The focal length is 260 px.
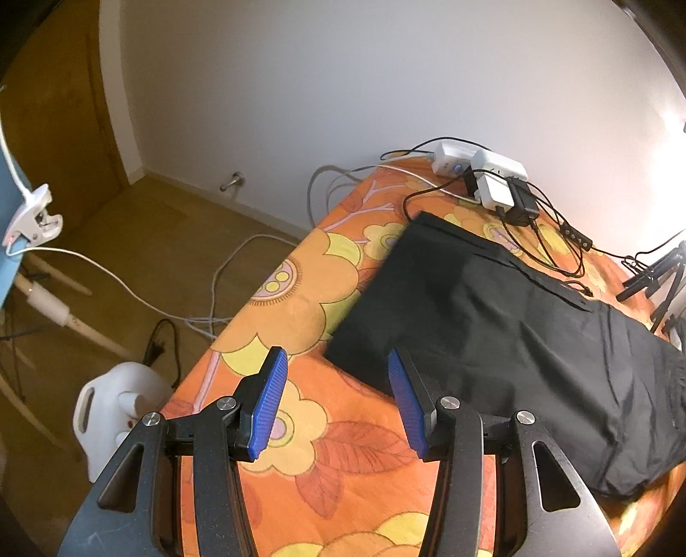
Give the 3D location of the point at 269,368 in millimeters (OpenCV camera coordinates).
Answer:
(-26, 32, 97)

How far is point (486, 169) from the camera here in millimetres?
294

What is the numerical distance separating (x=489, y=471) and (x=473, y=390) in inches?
2.47

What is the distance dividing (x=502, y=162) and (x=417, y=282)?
244mm

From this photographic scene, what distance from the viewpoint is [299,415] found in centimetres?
15.2

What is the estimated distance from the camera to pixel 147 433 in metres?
0.055

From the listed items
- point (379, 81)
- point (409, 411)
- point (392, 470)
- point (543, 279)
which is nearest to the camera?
point (409, 411)

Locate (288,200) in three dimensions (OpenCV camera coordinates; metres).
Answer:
(-0.129, -0.221, 0.654)

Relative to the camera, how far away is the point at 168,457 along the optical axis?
0.179ft

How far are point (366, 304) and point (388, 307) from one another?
1.7 cm

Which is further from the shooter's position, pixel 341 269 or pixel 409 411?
pixel 341 269

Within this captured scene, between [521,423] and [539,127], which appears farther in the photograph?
[539,127]

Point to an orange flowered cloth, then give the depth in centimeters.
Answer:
(300,291), 21.5 centimeters

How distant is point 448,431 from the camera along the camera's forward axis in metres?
0.066

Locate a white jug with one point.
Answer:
[116, 411]

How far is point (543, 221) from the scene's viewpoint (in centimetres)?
32.4

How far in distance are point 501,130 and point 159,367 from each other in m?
0.791

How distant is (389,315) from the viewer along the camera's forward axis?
197 mm

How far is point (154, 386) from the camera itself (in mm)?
308
